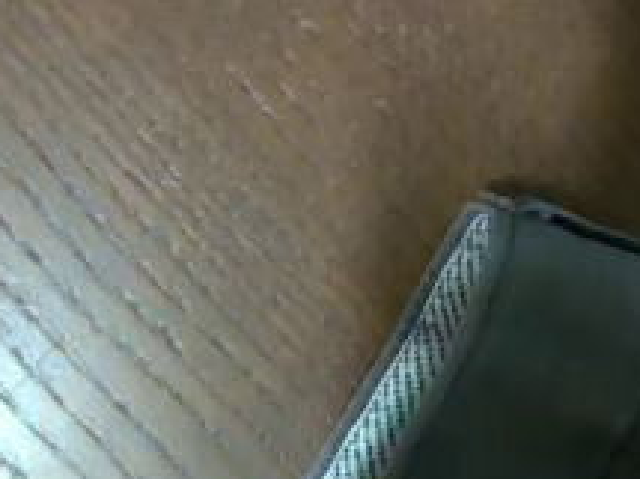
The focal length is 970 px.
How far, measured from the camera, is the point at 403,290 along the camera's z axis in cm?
16.6

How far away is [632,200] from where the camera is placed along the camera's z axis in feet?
0.549

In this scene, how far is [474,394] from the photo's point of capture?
15.9 centimetres

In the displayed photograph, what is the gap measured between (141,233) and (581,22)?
82mm

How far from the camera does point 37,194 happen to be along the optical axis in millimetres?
162

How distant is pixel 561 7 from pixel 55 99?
0.281ft

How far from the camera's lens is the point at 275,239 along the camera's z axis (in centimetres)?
16.4

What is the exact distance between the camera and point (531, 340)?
0.519 ft

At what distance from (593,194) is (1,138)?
10.0 centimetres

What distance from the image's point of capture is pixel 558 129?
166 millimetres

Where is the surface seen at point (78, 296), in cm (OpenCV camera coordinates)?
(-4.0, 1.0, 16.3)

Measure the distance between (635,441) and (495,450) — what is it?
24mm

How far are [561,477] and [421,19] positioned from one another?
0.081m

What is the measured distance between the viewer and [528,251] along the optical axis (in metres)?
0.160

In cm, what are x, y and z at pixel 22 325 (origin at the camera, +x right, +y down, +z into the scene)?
(-5.0, 1.5, 16.2)

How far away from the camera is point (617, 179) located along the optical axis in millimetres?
167

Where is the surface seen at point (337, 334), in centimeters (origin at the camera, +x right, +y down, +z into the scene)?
(0.3, 1.6, 16.5)
